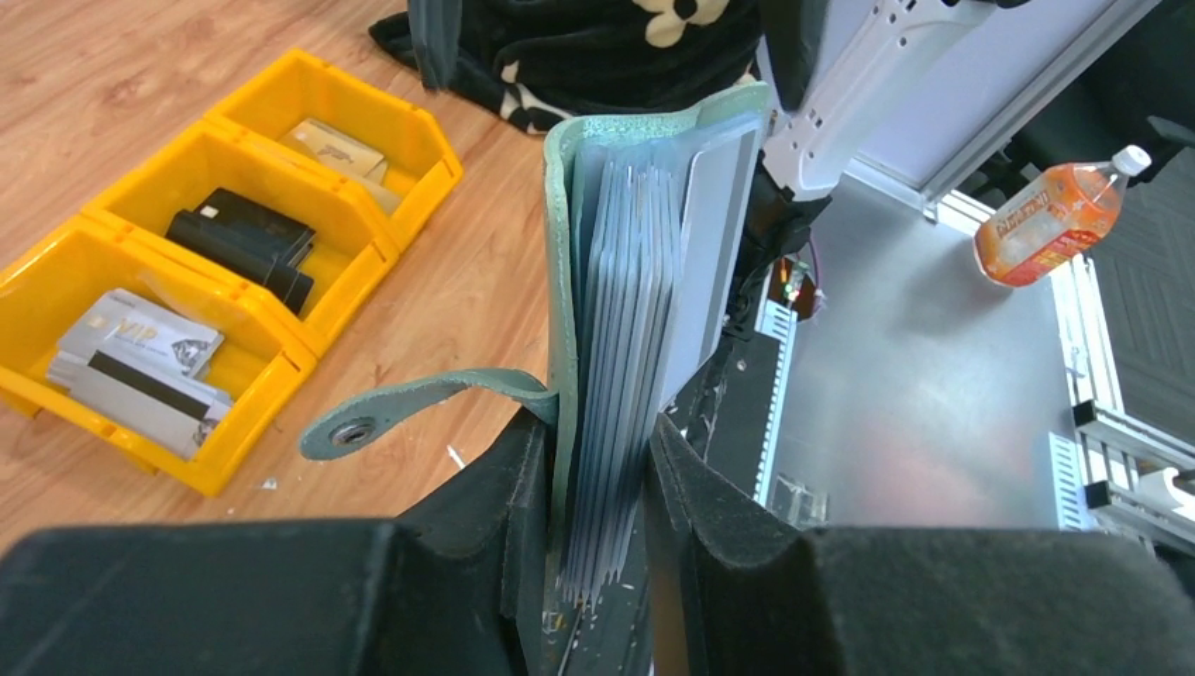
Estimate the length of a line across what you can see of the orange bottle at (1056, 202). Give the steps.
True size ≈ 10.4 cm
Edges: (1037, 178), (1091, 246)
Size in pixels = √((1091 - 1037)² + (246 - 178)²) = 87 px
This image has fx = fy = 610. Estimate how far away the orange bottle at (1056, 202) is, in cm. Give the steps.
Depth = focal length × true size / size in pixels = 610 × 10.4 / 87 = 72.9 cm
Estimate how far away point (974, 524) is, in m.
0.614
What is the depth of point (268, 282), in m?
0.486
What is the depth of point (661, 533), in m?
0.105
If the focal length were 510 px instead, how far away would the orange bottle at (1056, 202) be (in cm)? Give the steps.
Depth = focal length × true size / size in pixels = 510 × 10.4 / 87 = 61.0 cm
